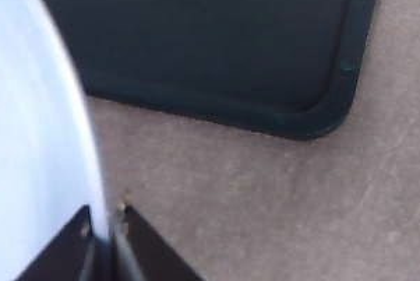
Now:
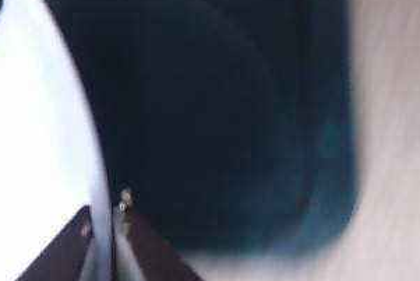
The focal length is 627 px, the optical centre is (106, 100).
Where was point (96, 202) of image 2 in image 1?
moved
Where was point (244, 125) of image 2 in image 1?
[289, 57]
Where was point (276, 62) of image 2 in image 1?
[319, 27]
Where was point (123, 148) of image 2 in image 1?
[204, 54]
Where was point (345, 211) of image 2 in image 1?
[337, 117]
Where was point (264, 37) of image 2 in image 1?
[315, 11]
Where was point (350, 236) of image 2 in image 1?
[335, 134]
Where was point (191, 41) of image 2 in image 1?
[269, 3]
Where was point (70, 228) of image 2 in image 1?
on the gripper
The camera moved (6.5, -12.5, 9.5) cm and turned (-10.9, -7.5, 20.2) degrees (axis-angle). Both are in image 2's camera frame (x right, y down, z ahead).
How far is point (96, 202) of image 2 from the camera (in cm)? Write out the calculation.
Same point in image 1: it moved, so can't triangulate
Depth by eye ≈ 11.9 cm
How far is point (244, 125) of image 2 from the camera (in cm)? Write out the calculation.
Same point in image 1: (289, 57)
Lens distortion: small
Corrected for the turn = (289, 57) rotated by (10.9, 7.5, -20.2) degrees = (340, -151)
Shift in y = -151 - 125 = -276 px
Pixels from centre = -151 - 100 = -251 px
Depth = (focal length · move down - pixels from centre · move ahead) / shift = (627 · (-12.5) - (-251) · 9.5) / (-276) = (-7837.5 - (-2384.5)) / (-276) = -5453 / (-276) = 19.8 cm
